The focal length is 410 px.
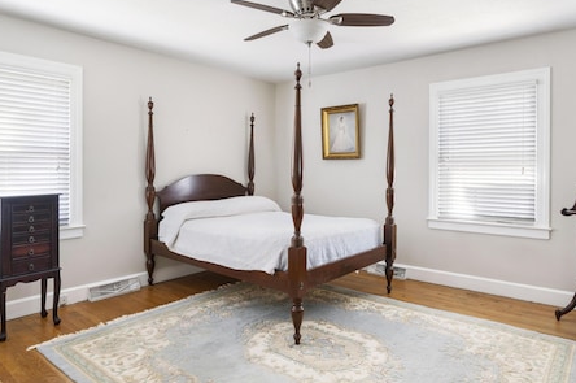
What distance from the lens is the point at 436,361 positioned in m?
2.57

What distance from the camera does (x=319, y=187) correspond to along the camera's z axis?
5.31 meters

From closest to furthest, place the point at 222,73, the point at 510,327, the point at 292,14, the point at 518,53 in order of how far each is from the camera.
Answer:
1. the point at 292,14
2. the point at 510,327
3. the point at 518,53
4. the point at 222,73

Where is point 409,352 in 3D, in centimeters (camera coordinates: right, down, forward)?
(81, 107, 270)

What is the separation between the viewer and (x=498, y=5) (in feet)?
9.40

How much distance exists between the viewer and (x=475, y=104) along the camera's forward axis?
12.8ft

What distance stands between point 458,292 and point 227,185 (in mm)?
2855

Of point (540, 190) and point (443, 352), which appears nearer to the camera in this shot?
point (443, 352)

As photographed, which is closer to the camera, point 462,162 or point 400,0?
point 400,0

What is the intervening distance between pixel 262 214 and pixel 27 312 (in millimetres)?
2255

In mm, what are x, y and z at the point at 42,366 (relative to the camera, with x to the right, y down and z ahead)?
(-1514, 1079, 2670)

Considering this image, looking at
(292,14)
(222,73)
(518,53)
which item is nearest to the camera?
(292,14)

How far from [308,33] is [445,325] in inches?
95.0

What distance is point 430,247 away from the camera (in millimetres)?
4321

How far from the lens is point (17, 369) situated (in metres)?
2.65

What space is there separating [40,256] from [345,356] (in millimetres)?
2436

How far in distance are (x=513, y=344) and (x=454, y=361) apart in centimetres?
54

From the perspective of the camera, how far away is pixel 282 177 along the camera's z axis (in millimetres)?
5775

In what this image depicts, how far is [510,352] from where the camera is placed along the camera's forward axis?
2.65m

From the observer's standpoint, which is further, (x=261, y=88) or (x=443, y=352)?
(x=261, y=88)

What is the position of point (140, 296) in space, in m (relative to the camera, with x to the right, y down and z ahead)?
(-1.41, 1.00, 4.06)

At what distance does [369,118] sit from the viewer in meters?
4.76

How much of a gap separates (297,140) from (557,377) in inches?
85.8
